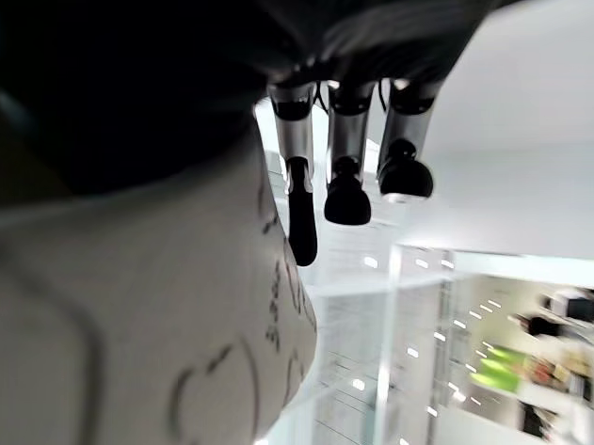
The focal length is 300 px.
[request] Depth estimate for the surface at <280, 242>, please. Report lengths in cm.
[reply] About 7.6cm.
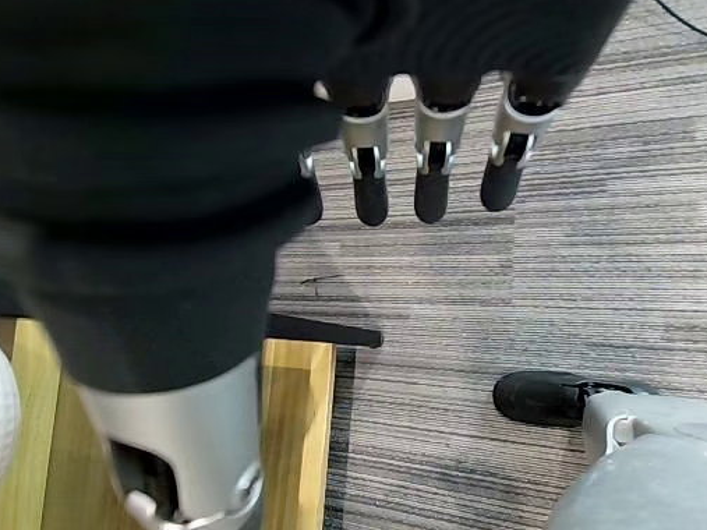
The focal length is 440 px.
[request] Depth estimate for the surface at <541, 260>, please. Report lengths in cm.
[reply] About 57.6cm.
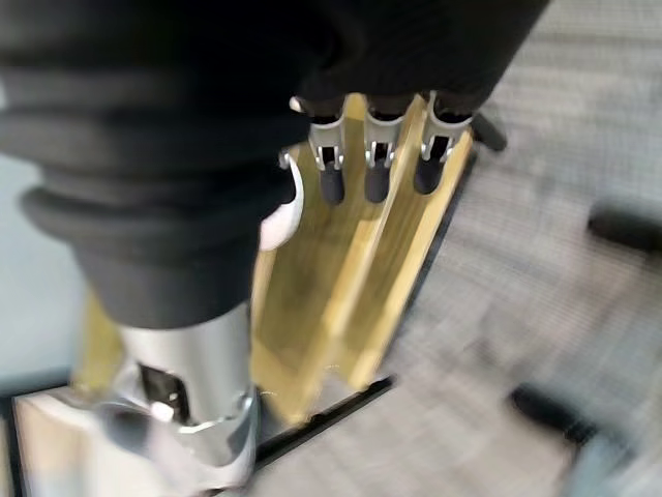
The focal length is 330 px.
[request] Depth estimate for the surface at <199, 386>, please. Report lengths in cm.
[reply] About 6.4cm.
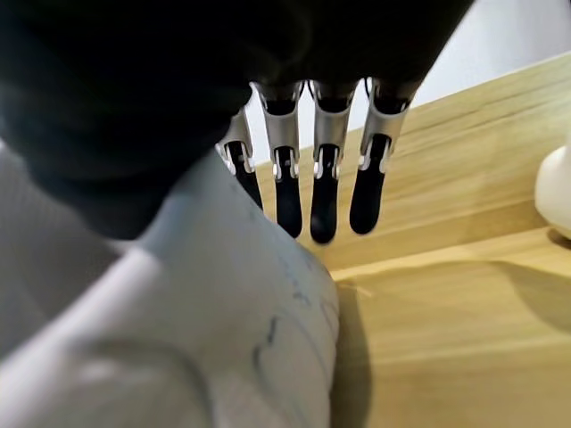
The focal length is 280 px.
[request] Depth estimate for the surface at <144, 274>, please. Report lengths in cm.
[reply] About 5.9cm.
